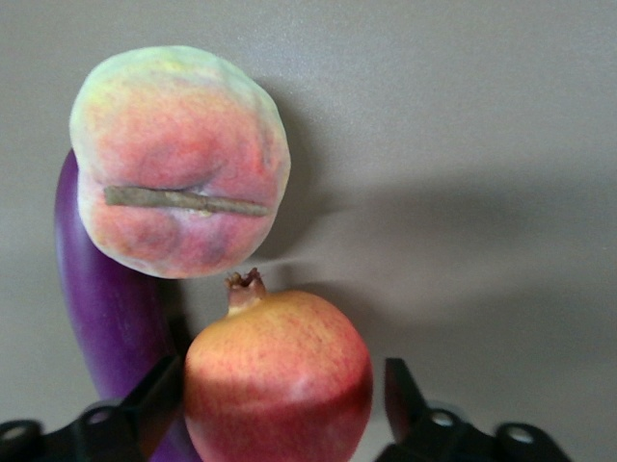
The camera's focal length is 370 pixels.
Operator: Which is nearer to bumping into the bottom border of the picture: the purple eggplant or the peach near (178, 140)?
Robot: the purple eggplant
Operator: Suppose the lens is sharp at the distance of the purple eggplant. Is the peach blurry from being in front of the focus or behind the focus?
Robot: in front of the focus
